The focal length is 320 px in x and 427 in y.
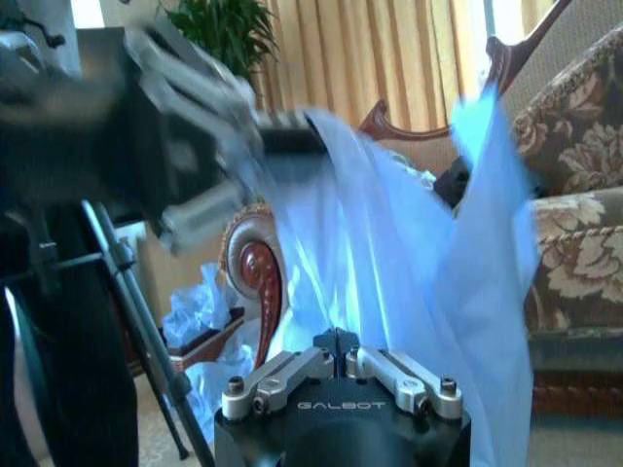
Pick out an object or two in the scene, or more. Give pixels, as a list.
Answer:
- garbage bag [389, 264]

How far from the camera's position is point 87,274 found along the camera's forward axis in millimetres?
748

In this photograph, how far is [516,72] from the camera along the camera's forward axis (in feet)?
5.034

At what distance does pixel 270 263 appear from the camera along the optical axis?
1103 mm

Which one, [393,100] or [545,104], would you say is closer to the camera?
[545,104]

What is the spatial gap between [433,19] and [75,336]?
91.69 inches

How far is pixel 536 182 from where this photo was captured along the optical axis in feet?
3.683

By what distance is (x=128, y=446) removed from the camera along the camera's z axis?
0.801m

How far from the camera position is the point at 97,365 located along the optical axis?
29.91 inches

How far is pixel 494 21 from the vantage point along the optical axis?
2.045m

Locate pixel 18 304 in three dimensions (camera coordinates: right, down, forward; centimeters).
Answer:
(-66.0, 10.5, 70.2)

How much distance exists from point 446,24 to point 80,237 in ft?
7.341

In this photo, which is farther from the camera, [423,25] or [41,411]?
[423,25]

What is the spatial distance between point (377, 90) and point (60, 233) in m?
2.178

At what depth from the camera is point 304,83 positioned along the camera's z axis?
8.603 feet

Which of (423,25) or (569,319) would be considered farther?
(423,25)

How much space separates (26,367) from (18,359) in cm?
2.3

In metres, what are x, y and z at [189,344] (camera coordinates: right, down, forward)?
(-0.588, 0.367, 1.488)
